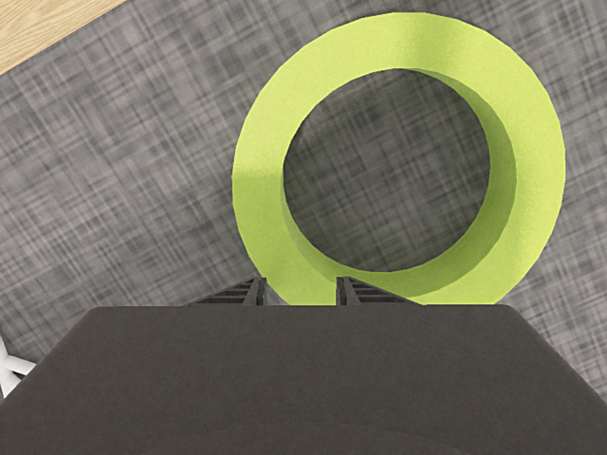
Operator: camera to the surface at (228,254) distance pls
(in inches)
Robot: Around 7.7in.
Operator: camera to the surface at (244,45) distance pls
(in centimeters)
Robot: Around 17.3cm.
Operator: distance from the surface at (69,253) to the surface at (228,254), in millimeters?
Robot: Around 61mm.
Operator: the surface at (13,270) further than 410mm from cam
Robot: No.
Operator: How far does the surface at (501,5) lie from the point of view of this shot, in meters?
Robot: Around 0.170m.
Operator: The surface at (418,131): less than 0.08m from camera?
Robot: No.
